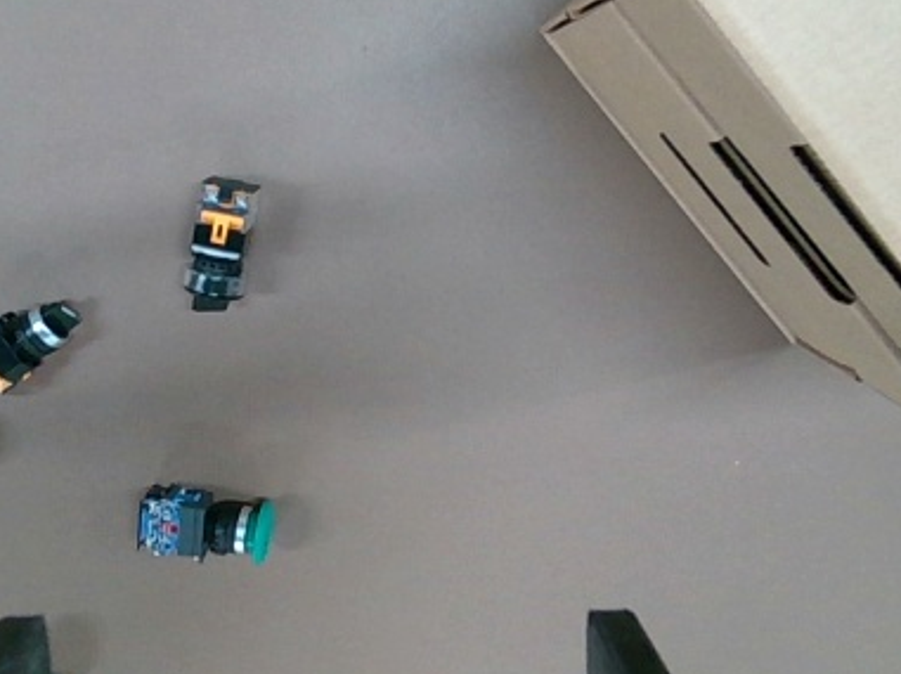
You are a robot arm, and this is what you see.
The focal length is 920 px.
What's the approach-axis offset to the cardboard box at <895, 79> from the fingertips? Still 12.4cm.
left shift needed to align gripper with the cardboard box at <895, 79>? no
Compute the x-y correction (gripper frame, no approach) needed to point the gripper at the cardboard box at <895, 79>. It's 16.8cm right and 11.1cm up.
